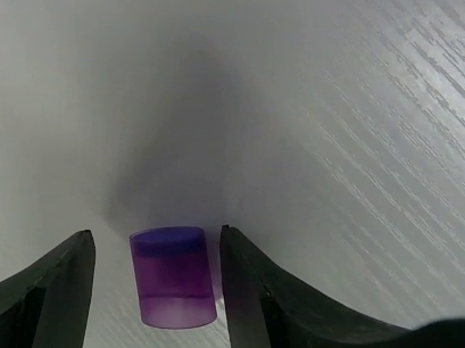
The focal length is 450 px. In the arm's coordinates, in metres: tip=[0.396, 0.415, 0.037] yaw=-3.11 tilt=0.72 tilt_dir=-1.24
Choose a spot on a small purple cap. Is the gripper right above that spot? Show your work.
Small purple cap: pixel (173, 278)
Going straight down, the gripper lands at: (156, 237)
Gap right in the picture ≈ 0.008 m
Gap up in the picture ≈ -0.010 m
Picture right, in the arm's axes = (cos(yaw), sin(yaw)) = (cos(-3.11), sin(-3.11)) = (-1.000, -0.032)
Picture up, in the arm's axes = (-sin(yaw), cos(yaw)) = (0.032, -1.000)
Move = gap right × picture right + gap up × picture up = 0.008 × (-1.000, -0.032) + (-0.010) × (0.032, -1.000) = (-0.008, 0.010) m
Target = tip + move = (0.396, 0.415) + (-0.008, 0.010) = (0.388, 0.425) m
Length of the move = √((-0.008)² + 0.010²) = 0.013 m
Lined up (within 0.02 m)? 0.013 < 0.02, so yes
